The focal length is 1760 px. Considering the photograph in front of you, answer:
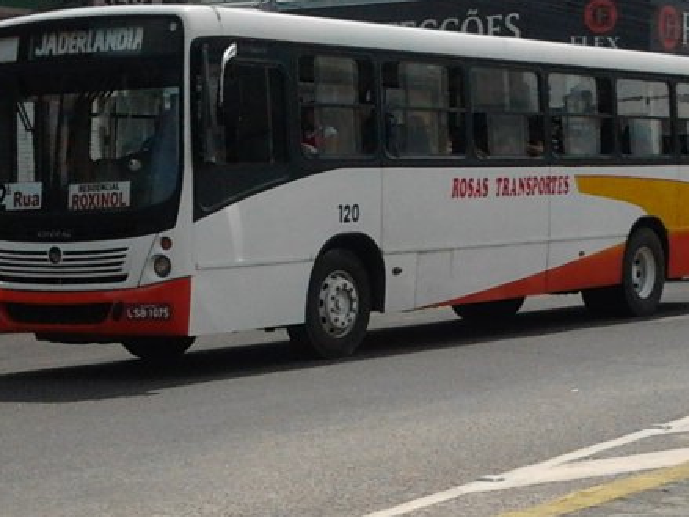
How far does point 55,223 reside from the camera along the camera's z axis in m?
13.8

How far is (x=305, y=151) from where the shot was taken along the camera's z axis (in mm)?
14745

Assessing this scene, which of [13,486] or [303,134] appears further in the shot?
[303,134]

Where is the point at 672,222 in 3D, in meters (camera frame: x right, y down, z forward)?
(3.73, -0.41, 19.99)

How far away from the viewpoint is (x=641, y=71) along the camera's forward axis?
63.7 feet

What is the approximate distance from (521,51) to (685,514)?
10.1m

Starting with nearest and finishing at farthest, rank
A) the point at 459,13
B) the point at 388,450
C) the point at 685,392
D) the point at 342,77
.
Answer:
the point at 388,450 → the point at 685,392 → the point at 342,77 → the point at 459,13

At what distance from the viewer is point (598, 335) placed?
686 inches

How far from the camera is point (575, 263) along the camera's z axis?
719 inches

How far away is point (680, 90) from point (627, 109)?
4.32 feet

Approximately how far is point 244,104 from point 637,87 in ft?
22.0

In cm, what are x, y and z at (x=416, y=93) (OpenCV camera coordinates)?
(66, -151, 1613)

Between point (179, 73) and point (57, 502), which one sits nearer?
point (57, 502)

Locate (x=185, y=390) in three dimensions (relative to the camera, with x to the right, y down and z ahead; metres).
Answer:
(-1.19, 0.99, 13.24)

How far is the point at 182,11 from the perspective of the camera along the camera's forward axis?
1369 centimetres

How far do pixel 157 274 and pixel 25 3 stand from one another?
721 inches

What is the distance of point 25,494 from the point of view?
28.8 ft

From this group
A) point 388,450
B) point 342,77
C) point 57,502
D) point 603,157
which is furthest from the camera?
point 603,157

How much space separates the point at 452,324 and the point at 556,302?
3894 mm

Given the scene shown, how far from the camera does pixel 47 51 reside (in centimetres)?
1421

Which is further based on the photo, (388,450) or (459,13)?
(459,13)

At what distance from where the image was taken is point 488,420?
37.0 ft

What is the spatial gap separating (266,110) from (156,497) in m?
6.18
